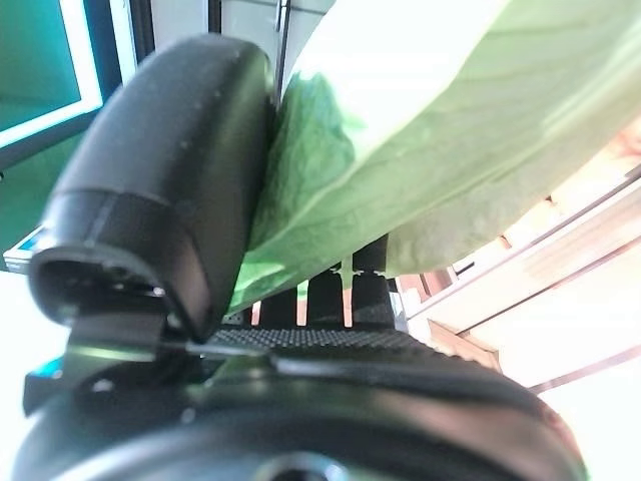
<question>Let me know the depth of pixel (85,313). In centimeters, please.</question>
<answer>Roughly 5.4 centimeters</answer>
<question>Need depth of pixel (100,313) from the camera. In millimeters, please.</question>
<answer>Roughly 54 millimeters</answer>
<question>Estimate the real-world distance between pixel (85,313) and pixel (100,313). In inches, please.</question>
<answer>Roughly 0.1 inches</answer>
